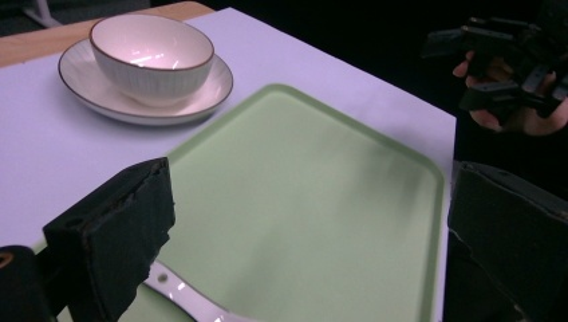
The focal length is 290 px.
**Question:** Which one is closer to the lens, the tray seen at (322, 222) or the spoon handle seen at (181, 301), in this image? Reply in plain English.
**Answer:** Going with the spoon handle.

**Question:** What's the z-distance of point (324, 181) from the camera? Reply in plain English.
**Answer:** Roughly 12.5 inches.

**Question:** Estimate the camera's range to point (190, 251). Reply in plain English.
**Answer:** 8.8 inches or so.

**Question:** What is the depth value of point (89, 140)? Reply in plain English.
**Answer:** 10.8 inches or so.

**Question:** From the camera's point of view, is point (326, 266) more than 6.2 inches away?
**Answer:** Yes.

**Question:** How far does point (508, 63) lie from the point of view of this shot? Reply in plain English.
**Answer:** Its depth is about 11.6 inches.

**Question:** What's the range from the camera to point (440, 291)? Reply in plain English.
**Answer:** Roughly 9.7 inches from the viewpoint.

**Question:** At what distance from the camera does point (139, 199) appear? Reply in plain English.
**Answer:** 2.8 inches, roughly.

